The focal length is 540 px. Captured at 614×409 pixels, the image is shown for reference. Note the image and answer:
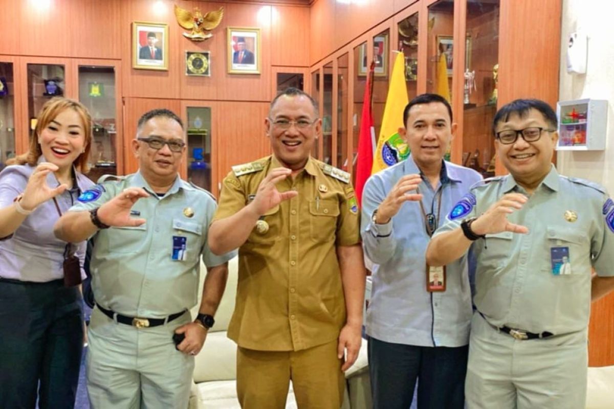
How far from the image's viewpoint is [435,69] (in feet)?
11.7

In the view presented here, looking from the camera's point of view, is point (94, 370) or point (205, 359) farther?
point (205, 359)

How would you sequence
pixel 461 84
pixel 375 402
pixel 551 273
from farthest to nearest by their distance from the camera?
pixel 461 84, pixel 375 402, pixel 551 273

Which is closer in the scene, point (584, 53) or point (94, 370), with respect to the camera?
point (94, 370)

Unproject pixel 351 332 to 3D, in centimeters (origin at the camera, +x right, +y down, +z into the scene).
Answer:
(15, 42, 177)

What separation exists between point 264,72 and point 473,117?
3.82 metres

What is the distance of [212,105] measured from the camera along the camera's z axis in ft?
21.0

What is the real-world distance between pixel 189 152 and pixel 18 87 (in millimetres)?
1945

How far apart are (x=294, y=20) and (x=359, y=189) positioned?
10.7 feet

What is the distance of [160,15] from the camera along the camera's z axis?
6.16m

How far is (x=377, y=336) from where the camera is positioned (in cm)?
184

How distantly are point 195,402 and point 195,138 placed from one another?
4614mm

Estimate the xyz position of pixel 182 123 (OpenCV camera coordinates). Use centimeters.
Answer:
(-44, -28, 190)

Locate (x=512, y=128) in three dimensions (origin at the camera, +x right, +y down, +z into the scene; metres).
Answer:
(0.61, -0.22, 1.59)

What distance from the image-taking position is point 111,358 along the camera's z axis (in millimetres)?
1714

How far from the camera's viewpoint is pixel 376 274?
187cm

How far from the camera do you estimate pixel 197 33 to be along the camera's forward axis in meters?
6.21

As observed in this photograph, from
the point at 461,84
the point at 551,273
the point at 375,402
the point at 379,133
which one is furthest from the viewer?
the point at 379,133

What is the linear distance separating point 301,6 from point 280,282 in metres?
5.48

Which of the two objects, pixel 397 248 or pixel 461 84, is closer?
pixel 397 248

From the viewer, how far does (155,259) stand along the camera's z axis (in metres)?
1.76

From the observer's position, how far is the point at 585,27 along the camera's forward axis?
263cm

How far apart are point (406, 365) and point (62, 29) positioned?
5.73 meters
